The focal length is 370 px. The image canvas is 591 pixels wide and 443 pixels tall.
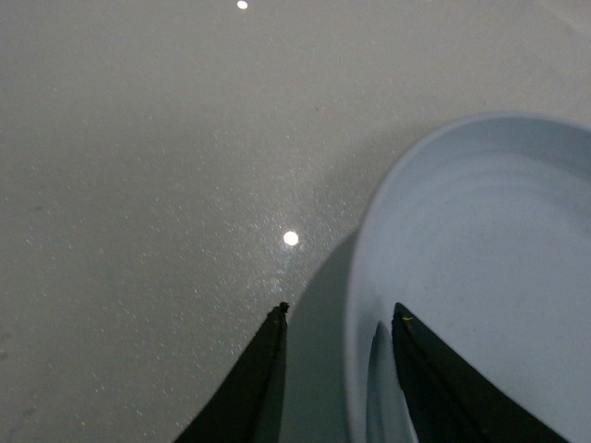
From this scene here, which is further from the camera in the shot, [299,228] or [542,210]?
[542,210]

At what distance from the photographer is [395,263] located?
121 mm

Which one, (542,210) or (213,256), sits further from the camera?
(542,210)

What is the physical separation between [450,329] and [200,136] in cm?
11.3

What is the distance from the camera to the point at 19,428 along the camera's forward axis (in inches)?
3.62

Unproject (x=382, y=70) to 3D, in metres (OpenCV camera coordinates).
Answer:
(0.046, -0.082, 0.192)

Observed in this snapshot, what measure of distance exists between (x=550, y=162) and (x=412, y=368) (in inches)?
4.78

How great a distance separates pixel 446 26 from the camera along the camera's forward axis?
0.229m

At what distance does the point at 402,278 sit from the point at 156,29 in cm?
15.1

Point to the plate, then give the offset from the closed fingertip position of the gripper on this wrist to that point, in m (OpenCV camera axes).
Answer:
(481, 277), offset (0.058, -0.003, 0.030)

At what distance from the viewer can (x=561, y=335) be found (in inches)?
5.08

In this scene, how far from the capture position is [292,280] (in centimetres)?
12.5

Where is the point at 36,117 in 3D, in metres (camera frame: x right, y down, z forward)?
(-0.093, -0.039, 0.132)

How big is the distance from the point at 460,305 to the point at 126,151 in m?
0.129

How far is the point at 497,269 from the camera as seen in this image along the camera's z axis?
0.449 feet

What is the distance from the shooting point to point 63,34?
15.1cm

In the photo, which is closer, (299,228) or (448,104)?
(299,228)

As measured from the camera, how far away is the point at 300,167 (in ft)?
0.490
